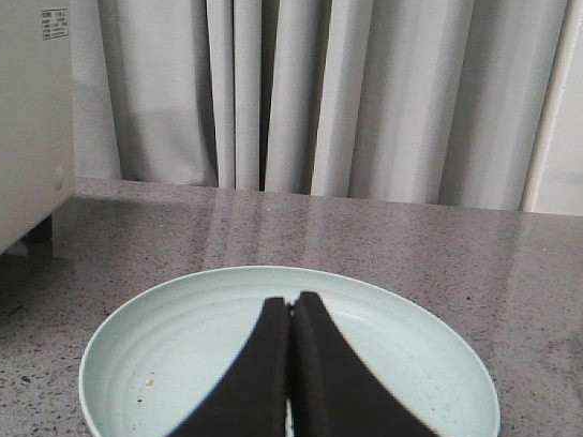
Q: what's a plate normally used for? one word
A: Eating
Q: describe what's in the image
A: A pale green round plate sits on a speckled counter in front of a light grey panelled backdrop, with a dark pointed shape in the foreground and part of a beige object at the left.
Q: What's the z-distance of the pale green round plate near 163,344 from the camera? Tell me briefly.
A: It's 30.3 centimeters away.
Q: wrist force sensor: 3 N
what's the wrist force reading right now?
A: The wrist force sensor reads 3 N.
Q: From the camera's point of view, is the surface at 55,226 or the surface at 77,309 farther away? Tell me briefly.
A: My answer is the surface at 55,226.
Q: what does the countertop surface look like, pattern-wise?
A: Fine dark and light speckles
